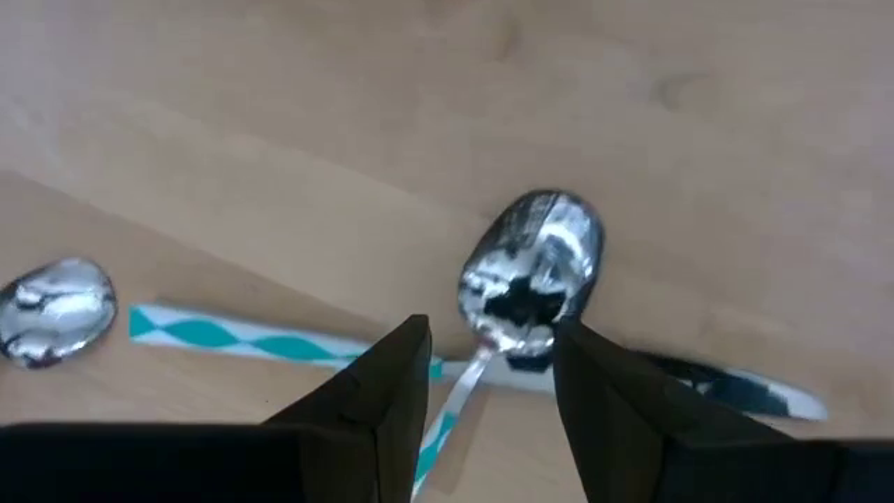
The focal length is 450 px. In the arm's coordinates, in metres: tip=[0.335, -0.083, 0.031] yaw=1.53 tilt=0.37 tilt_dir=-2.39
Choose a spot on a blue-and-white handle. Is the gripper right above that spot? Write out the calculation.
Blue-and-white handle: pixel (449, 414)
Spot straight below the gripper: (515, 299)
Gap right in the picture ≈ -0.022 m
Gap up in the picture ≈ -0.041 m
Picture right, in the arm's axes = (cos(yaw), sin(yaw)) = (cos(1.53), sin(1.53)) = (0.041, 0.999)
Picture up, in the arm's axes = (-sin(yaw), cos(yaw)) = (-0.999, 0.041)
Move = gap right · picture right + gap up · picture up = -0.022 · (0.041, 0.999) + (-0.041) · (-0.999, 0.041) = (0.040, -0.024) m
New position = tip + move = (0.335, -0.083) + (0.040, -0.024) = (0.375, -0.107) m
Distance to move = √(0.040² + (-0.024)²) = 0.047 m
Lined up (within 0.02 m)? 0.047 ≥ 0.02, so no
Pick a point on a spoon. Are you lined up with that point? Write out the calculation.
Spoon: pixel (57, 302)
Spot straight below the gripper: (515, 299)
Gap right in the picture ≈ -0.192 m
Gap up in the picture ≈ -0.010 m
Picture right, in the arm's axes = (cos(yaw), sin(yaw)) = (cos(1.53), sin(1.53)) = (0.041, 0.999)
Picture up, in the arm's axes = (-sin(yaw), cos(yaw)) = (-0.999, 0.041)
Move = gap right · picture right + gap up · picture up = -0.192 · (0.041, 0.999) + (-0.010) · (-0.999, 0.041) = (0.002, -0.192) m
New position = tip + move = (0.335, -0.083) + (0.002, -0.192) = (0.337, -0.275) m
Distance to move = √(0.002² + (-0.192)²) = 0.192 m
Lined up (within 0.02 m)? 0.192 ≥ 0.02, so no
